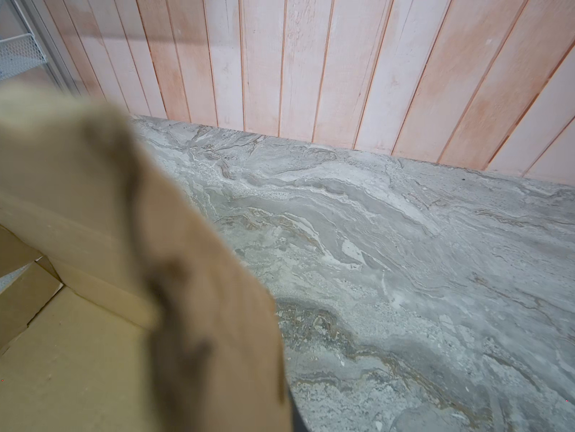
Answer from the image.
| closer one (the spot at pixel 370,208, the spot at pixel 370,378) | The spot at pixel 370,378 |
| the spot at pixel 461,234-the spot at pixel 205,39 closer to camera | The spot at pixel 461,234 |
| the spot at pixel 395,296 range from camera | 29.2 cm |
| the spot at pixel 315,206 depth | 37.3 cm |
| the spot at pixel 406,277 distance from lens | 30.9 cm |
| Euclidean the spot at pixel 461,234–the spot at pixel 315,206 | 18.7 cm |
